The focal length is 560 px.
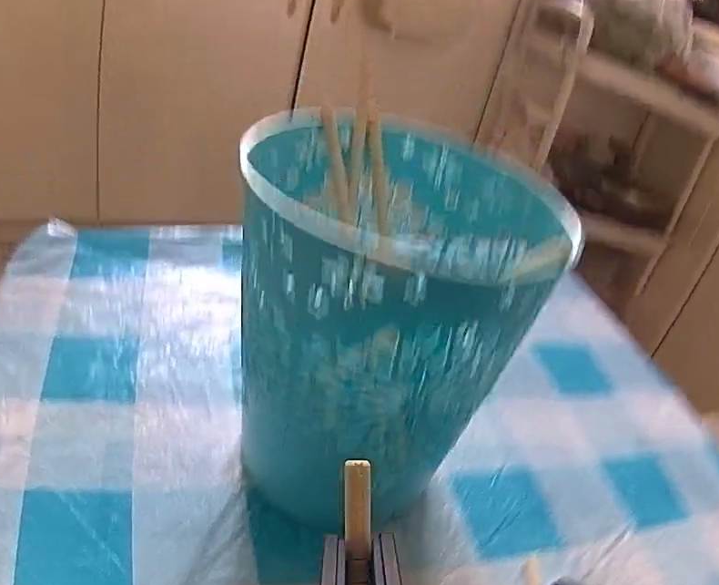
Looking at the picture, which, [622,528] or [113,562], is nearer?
[113,562]

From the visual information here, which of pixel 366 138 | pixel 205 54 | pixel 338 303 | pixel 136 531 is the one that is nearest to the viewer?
pixel 338 303

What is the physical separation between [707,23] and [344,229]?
1377 millimetres

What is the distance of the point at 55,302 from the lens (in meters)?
0.327

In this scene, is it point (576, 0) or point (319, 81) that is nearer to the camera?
point (576, 0)

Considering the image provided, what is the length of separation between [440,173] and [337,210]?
54 millimetres

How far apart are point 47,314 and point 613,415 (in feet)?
1.275

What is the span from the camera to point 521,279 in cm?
16.4

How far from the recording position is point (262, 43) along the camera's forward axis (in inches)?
36.53

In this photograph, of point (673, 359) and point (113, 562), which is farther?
point (673, 359)

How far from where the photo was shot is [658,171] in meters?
1.030

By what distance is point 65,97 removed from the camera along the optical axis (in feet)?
2.992

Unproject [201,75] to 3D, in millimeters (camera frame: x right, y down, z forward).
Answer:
(-279, -407, 945)

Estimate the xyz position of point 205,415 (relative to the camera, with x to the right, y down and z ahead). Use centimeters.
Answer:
(-8.2, 6.4, 28.5)

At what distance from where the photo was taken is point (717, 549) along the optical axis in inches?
10.73

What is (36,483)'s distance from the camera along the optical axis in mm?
223

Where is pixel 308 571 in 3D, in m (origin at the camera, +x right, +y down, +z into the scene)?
(-0.023, 0.122, 0.223)

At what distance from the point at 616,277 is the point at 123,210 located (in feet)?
3.389

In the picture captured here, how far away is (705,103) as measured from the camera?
2.701 ft

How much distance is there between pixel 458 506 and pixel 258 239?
0.179m

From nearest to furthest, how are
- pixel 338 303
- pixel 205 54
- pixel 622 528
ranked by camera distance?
pixel 338 303
pixel 622 528
pixel 205 54

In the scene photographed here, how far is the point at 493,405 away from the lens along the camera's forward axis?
0.344 meters

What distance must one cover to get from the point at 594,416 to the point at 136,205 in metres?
0.983
